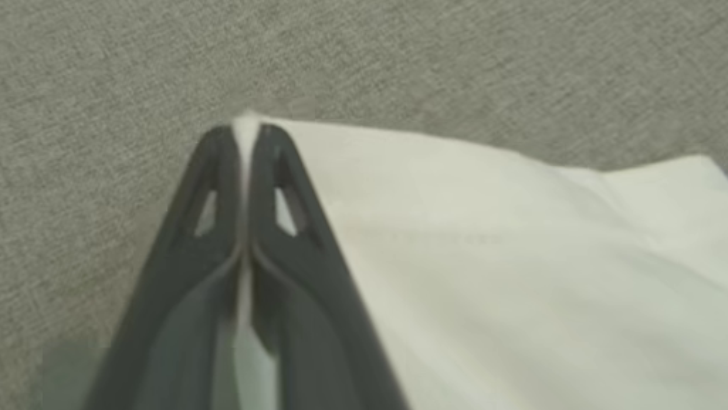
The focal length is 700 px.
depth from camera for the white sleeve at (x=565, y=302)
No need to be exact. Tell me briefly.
Maybe 0.16 m.
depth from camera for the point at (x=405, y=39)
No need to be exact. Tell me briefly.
Maybe 0.18 m.
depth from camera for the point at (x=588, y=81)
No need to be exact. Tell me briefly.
Maybe 0.19 m.
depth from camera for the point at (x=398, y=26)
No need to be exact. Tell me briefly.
Maybe 0.18 m.
